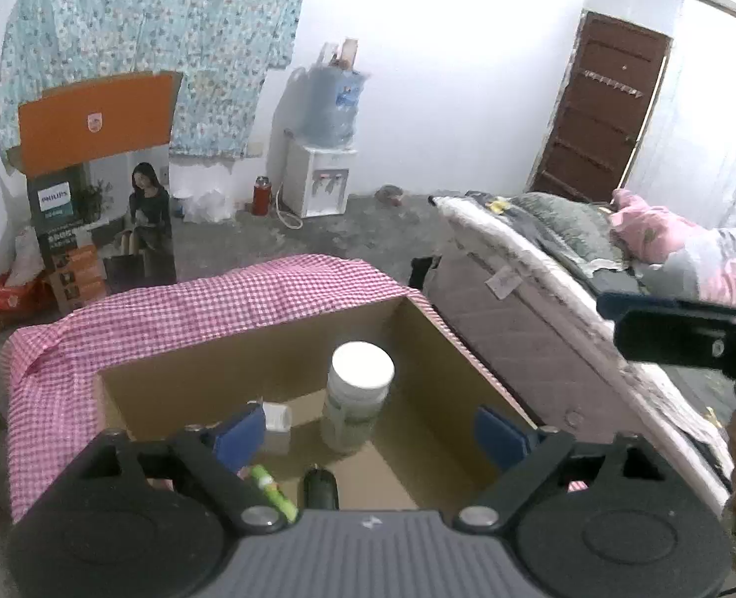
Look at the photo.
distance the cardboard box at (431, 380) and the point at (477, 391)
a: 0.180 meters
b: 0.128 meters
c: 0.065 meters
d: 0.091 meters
c
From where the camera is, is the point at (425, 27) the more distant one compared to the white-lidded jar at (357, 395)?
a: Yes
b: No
a
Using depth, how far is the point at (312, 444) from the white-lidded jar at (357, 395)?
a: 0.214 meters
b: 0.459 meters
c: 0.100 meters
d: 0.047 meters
c
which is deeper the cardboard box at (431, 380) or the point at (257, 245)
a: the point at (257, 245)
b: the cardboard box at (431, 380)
a
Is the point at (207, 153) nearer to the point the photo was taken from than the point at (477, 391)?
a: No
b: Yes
a
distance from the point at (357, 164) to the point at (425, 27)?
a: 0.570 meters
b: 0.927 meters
b
